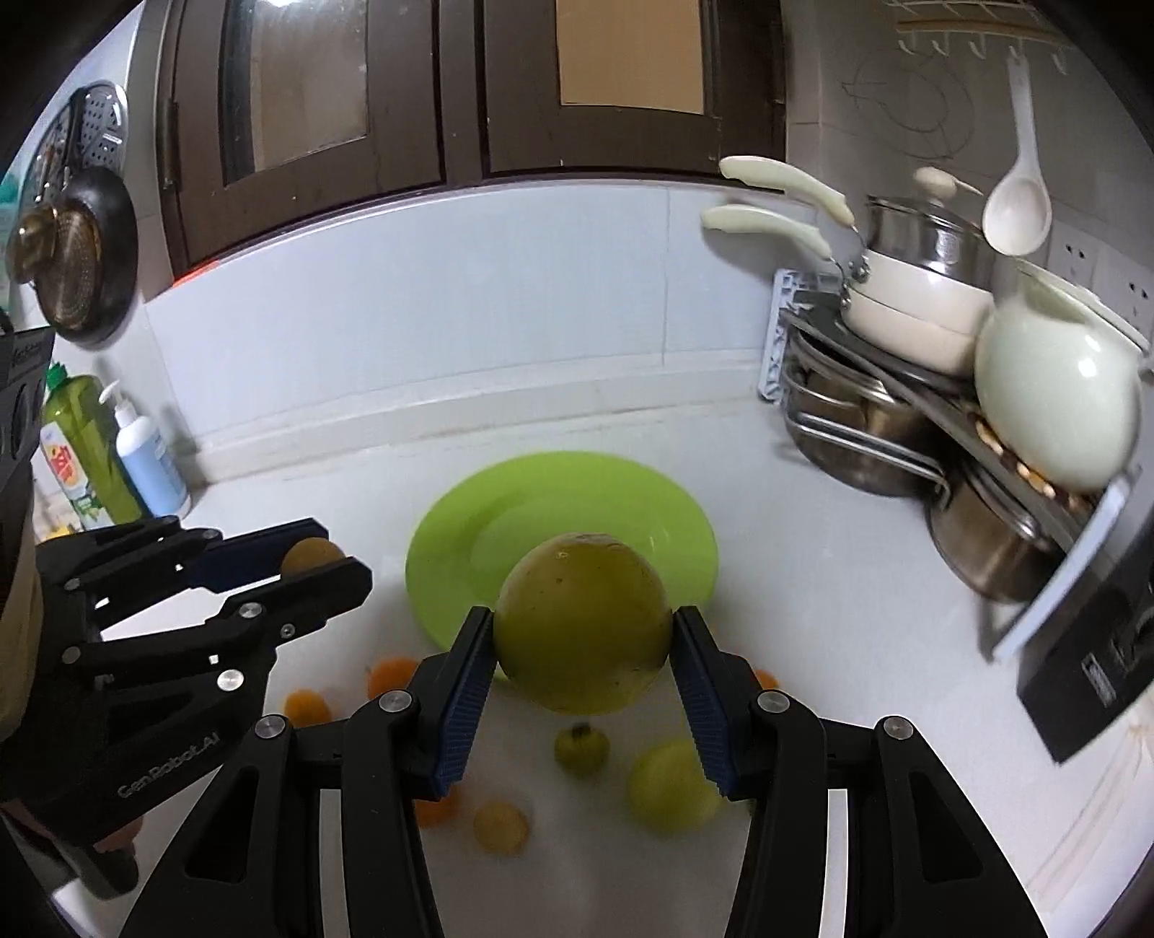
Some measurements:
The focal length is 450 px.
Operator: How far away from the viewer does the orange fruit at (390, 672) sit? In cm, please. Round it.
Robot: 22 centimetres
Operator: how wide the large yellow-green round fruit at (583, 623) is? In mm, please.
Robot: 44 millimetres
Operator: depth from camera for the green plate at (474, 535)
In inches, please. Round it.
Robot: 13 inches
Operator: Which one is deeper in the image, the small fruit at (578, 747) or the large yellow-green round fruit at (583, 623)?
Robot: the small fruit
